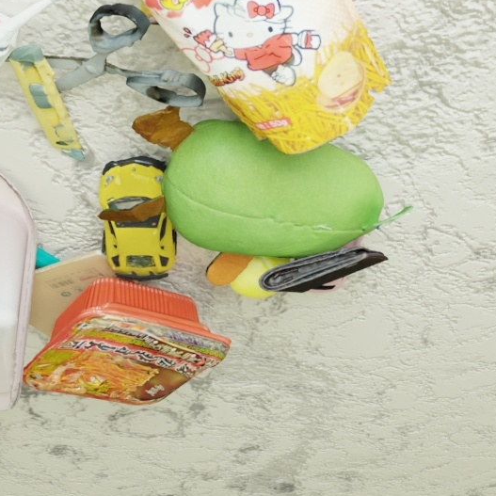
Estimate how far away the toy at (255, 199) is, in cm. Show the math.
Endpoints: (149, 142), (410, 208)
Actual size ≈ 22.3 cm
Apparent size = √((410 - 149)² + (208 - 142)²) = 269 px
Focal length ≈ 860 px
Depth = focal length · actual size / apparent size = 860 · 22.3 / 269 = 71.3 cm
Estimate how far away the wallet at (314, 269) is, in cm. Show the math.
Endpoints: (259, 285), (386, 257)
Actual size ≈ 11.6 cm
Apparent size = √((386 - 259)² + (285 - 257)²) = 130 px
Depth = focal length · actual size / apparent size = 860 · 11.6 / 130 = 76.7 cm
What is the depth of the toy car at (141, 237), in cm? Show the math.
Endpoints: (134, 157), (142, 280)
Actual size ≈ 11.2 cm
Apparent size = √((142 - 134)² + (280 - 157)²) = 123 px
Depth = focal length · actual size / apparent size = 860 · 11.2 / 123 = 78.3 cm
